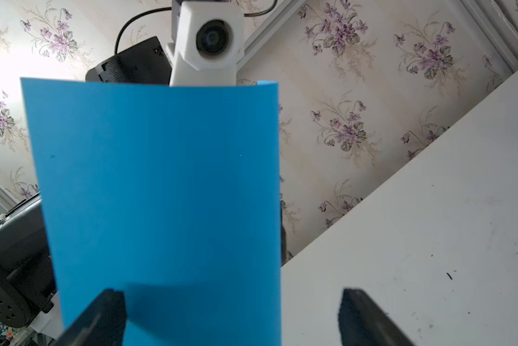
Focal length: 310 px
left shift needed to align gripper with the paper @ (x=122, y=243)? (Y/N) Y
